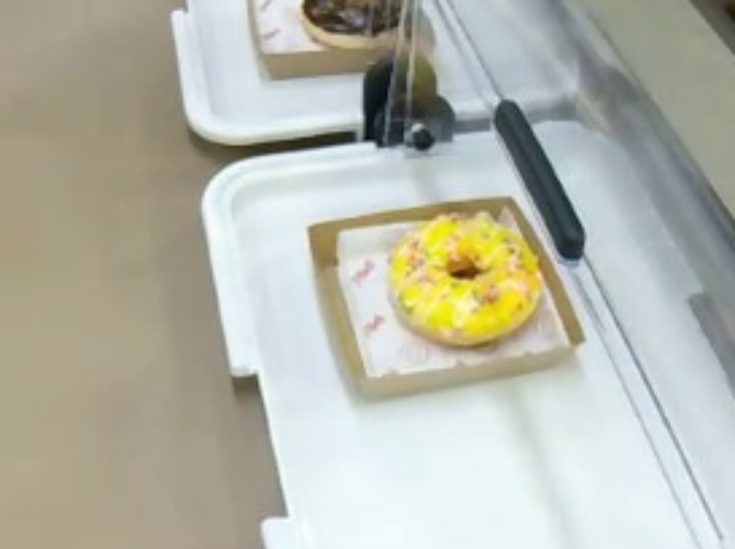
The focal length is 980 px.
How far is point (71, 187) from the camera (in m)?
0.686
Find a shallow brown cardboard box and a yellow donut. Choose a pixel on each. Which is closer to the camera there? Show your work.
Shallow brown cardboard box: pixel (308, 63), depth ~ 74.0 cm
Yellow donut: pixel (464, 275), depth ~ 61.0 cm
Compare the depths: 61.0 < 74.0
Answer: yellow donut
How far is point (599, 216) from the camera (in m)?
0.413
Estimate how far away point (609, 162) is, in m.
0.440
